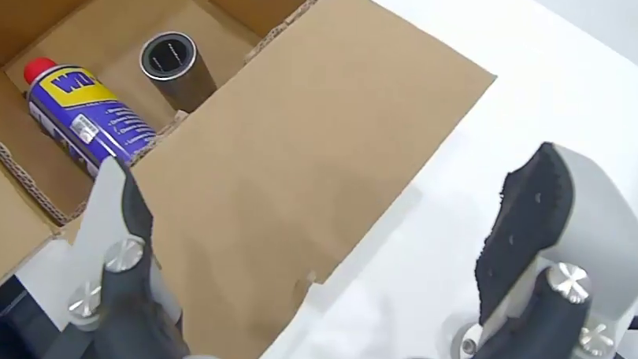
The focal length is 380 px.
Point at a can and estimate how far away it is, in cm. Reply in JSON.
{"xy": [74, 109], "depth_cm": 31.9}
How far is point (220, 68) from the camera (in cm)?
40.6
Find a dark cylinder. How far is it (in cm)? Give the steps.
Position in the image: (172, 62)
Edges: (156, 88), (198, 53)
Size in pixels = sqrt((198 - 156)^2 + (88 - 53)^2) = 55 px
True size ≈ 4.7 cm
Distance = focal length * true size / size in pixels = 380 * 4.7 / 55 = 32.5 cm
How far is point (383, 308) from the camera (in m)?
0.33
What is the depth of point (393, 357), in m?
0.32
